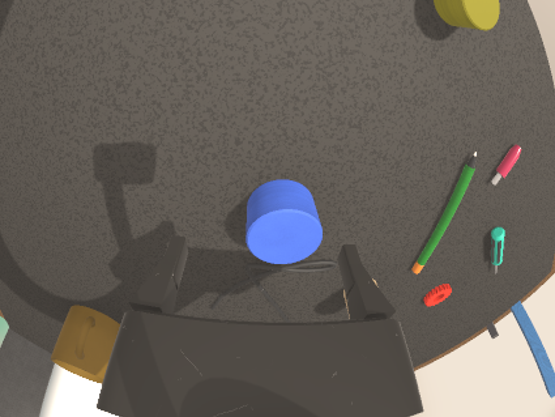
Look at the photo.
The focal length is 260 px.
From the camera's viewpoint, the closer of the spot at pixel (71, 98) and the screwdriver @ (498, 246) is the spot at pixel (71, 98).
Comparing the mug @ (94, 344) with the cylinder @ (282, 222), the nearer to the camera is the cylinder.
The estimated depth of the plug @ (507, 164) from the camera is 15.6 centimeters.
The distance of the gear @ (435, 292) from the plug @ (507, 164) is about 18.0 centimeters.
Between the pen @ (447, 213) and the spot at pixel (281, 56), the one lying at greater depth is the pen @ (447, 213).
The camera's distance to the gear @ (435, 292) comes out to 27.1 centimeters.
